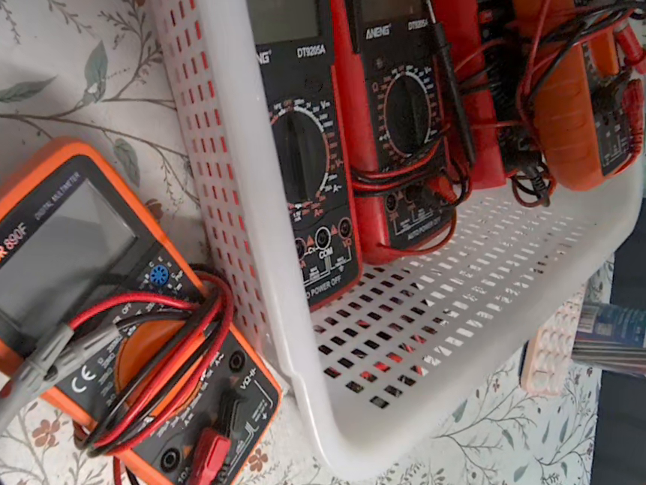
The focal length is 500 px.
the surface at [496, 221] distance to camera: 40 cm
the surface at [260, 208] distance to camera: 16 cm
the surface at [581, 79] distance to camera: 33 cm
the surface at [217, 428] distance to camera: 23 cm
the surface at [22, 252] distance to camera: 16 cm
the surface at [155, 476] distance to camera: 21 cm
